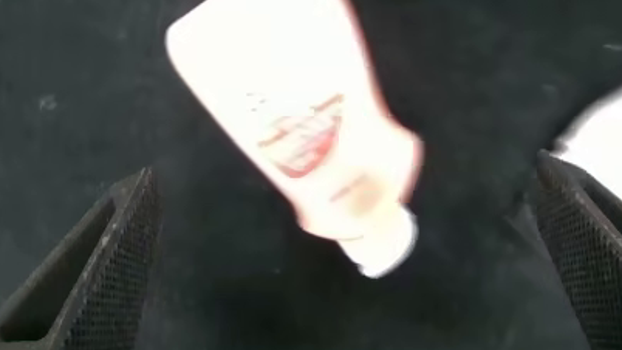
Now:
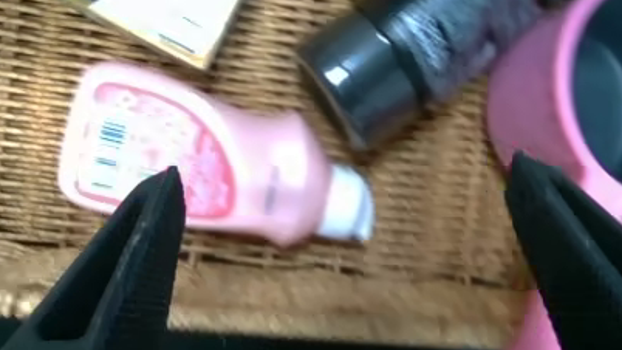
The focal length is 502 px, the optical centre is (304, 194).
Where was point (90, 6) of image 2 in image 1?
out of view
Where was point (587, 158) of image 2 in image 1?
out of view
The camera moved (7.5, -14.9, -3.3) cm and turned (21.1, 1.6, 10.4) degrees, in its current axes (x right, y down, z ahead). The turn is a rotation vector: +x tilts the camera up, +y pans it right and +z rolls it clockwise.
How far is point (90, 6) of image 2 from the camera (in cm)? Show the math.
In image 1: out of view, so can't triangulate
Estimated depth ~ 17.0 cm
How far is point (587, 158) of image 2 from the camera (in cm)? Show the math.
In image 1: out of view, so can't triangulate
Estimated depth ~ 16.7 cm
